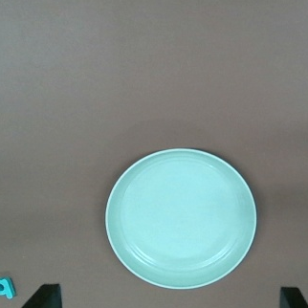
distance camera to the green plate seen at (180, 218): 0.51 meters.
